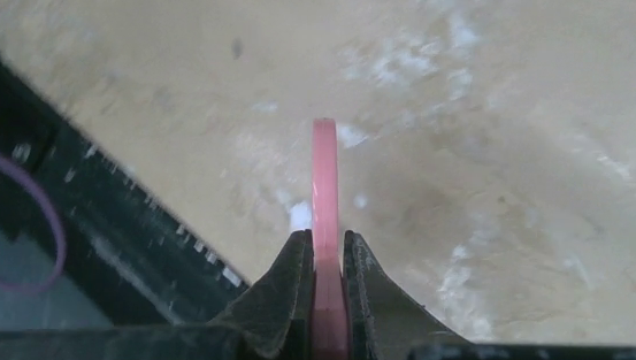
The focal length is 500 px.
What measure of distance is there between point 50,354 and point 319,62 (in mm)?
343

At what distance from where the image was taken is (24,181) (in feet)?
1.497

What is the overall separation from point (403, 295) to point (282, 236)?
0.948 ft

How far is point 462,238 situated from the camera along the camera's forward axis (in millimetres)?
333

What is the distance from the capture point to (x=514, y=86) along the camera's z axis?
1.037 ft

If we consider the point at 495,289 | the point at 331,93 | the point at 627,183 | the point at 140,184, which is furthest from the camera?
the point at 140,184

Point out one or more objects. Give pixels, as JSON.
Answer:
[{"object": "pink brush", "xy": [326, 183]}]

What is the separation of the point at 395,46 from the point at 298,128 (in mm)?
91

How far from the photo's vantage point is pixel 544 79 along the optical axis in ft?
1.015

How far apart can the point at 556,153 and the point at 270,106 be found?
20.2 cm

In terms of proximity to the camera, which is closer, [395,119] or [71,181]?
[395,119]

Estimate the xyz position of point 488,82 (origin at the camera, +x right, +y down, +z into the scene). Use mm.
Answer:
(111, -64, 322)

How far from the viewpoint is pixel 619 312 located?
0.302 m

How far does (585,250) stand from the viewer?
307 millimetres

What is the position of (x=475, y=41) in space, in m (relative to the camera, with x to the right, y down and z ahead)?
(0.103, -0.090, 0.323)

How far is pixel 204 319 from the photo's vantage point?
15.87 inches

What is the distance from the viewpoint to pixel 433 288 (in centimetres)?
34.2

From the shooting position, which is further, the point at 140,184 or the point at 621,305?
the point at 140,184
